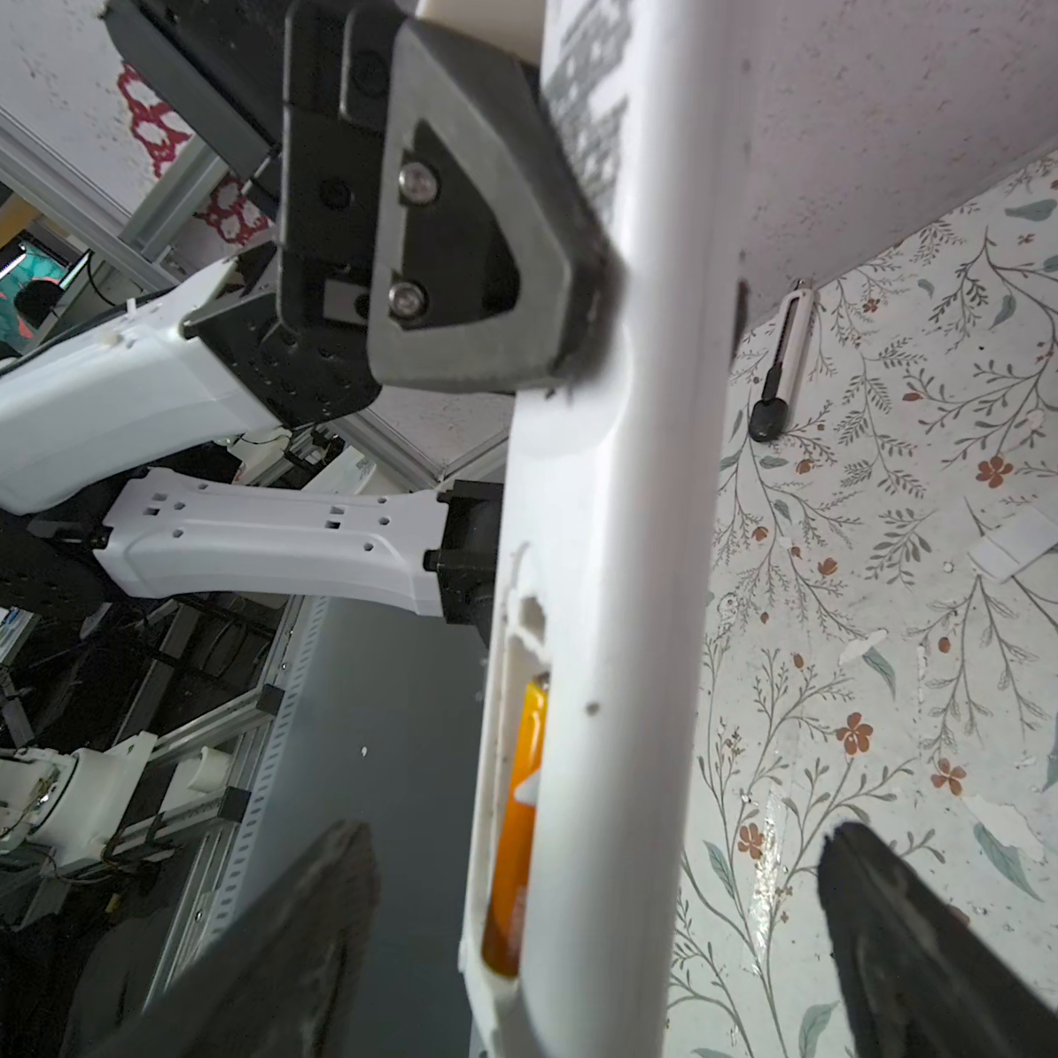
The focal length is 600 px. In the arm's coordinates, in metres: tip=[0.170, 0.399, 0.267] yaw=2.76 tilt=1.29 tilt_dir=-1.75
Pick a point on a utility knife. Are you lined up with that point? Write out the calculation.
Utility knife: pixel (781, 364)
Going straight down, the gripper lands at: (592, 856)
Offset right in the image ≈ 0.029 m
Offset up in the image ≈ 0.380 m
Image right, in the arm's axes = (cos(yaw), sin(yaw)) = (cos(2.76), sin(2.76)) = (-0.928, 0.372)
Image up, in the arm's axes = (-sin(yaw), cos(yaw)) = (-0.372, -0.928)
Move = offset right × image right + offset up × image up = 0.029 × (-0.928, 0.372) + 0.380 × (-0.372, -0.928) = (-0.168, -0.342) m
Goal = tip + move = (0.170, 0.399) + (-0.168, -0.342) = (0.002, 0.057) m
Distance to move = √((-0.168)² + (-0.342)²) = 0.381 m
Lined up (within 0.02 m)? 0.381 ≥ 0.02, so no
